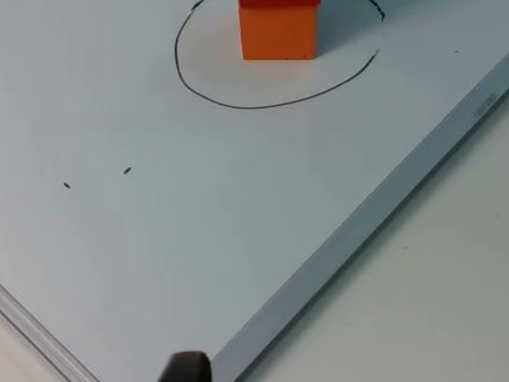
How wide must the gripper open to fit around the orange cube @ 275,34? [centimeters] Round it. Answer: Approx. 5 cm.
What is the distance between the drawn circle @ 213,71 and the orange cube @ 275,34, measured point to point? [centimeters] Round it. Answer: Approx. 5 cm.
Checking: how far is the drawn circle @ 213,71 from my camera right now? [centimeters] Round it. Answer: Approx. 51 cm.
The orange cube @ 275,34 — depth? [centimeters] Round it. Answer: Approx. 49 cm.
